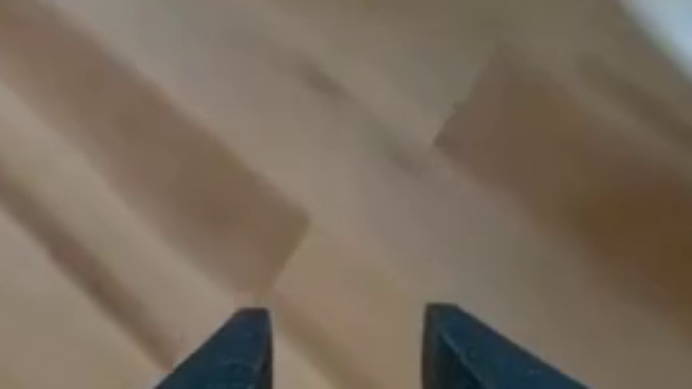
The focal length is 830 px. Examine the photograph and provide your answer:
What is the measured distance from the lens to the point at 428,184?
276 mm

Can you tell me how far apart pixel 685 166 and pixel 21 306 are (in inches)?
10.42

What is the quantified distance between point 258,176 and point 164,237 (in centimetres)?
4.8

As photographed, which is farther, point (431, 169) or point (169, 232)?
point (169, 232)

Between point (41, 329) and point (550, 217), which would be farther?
point (41, 329)

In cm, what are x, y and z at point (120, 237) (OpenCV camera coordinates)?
(-9.1, 1.7, 32.5)

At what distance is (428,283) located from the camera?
277 millimetres

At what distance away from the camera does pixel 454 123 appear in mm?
272

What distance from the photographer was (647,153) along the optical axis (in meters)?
0.250

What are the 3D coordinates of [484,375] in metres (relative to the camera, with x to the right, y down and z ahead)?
(0.014, 0.018, 0.084)

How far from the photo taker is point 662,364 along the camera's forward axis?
9.90 inches

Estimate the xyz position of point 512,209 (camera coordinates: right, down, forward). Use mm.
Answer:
(52, 5, 266)

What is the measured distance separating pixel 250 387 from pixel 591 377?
0.202m

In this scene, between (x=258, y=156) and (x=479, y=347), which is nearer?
(x=479, y=347)

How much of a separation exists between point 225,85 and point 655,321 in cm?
16.5

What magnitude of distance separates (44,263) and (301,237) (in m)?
0.122

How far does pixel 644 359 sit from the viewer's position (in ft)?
0.831

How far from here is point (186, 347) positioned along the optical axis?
0.316m

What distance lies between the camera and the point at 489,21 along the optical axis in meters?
0.265

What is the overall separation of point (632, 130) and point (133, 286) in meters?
0.192

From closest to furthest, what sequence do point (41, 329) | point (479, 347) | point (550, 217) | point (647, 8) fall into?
point (479, 347), point (647, 8), point (550, 217), point (41, 329)

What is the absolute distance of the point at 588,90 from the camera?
0.837ft

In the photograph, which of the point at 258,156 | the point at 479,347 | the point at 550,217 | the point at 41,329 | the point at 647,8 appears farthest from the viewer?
the point at 41,329
